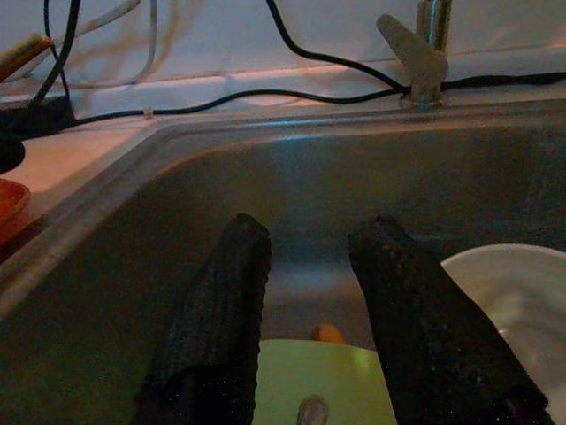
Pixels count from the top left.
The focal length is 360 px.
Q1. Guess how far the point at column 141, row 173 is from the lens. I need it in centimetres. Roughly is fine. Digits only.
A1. 27

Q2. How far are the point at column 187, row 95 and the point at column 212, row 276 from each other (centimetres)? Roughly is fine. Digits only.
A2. 37

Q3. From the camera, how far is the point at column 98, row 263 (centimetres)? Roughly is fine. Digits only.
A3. 20

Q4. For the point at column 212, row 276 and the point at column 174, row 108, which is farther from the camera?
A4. point at column 174, row 108

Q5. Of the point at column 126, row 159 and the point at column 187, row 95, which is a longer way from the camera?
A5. point at column 187, row 95

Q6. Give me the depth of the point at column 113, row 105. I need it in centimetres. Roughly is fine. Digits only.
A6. 41

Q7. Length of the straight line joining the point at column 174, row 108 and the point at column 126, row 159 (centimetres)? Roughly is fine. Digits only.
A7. 13

